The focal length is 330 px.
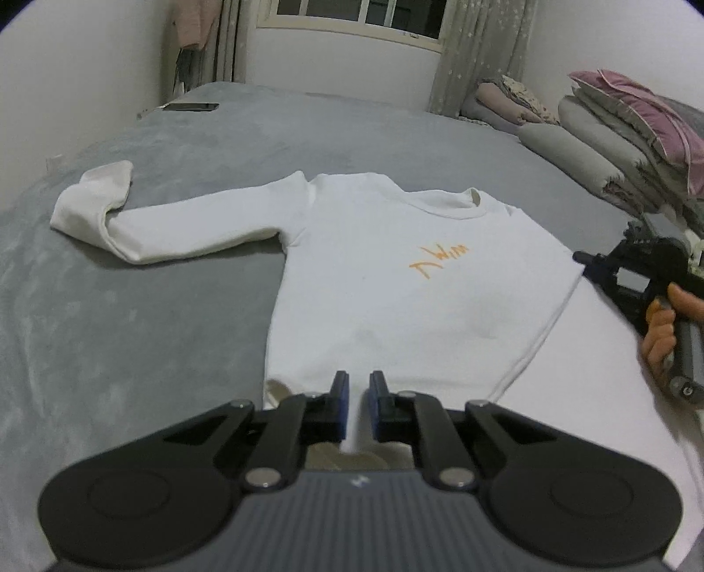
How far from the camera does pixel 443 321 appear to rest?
224 mm

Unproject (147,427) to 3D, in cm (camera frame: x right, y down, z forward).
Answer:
(-10.7, 6.1, 13.2)

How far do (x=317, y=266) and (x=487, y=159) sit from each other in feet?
2.22

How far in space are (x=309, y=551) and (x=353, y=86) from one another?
8.384ft

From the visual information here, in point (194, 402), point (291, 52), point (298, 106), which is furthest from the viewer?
point (291, 52)

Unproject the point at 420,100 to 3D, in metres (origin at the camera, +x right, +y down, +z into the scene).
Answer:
(0.465, -1.582, 2.130)

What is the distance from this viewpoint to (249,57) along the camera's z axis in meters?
1.71

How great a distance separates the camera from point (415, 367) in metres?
0.19

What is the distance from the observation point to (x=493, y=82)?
179.6 centimetres

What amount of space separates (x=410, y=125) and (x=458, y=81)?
1.63 m

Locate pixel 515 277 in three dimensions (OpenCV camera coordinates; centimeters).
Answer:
(14.9, -2.8, 28.7)

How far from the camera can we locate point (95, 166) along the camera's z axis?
343 mm

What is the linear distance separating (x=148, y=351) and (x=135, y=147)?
0.48 m

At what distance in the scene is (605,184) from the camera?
2.574 ft

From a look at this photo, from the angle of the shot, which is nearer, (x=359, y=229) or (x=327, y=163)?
(x=359, y=229)

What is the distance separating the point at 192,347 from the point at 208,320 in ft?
0.08

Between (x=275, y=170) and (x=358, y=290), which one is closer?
(x=358, y=290)

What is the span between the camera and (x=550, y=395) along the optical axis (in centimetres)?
19.1

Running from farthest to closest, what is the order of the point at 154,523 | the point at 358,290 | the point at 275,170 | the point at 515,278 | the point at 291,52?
1. the point at 291,52
2. the point at 275,170
3. the point at 515,278
4. the point at 358,290
5. the point at 154,523

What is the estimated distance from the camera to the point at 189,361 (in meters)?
0.17

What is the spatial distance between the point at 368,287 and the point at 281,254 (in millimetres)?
79

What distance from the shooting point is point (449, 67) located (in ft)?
6.08

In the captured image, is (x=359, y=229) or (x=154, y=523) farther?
(x=359, y=229)
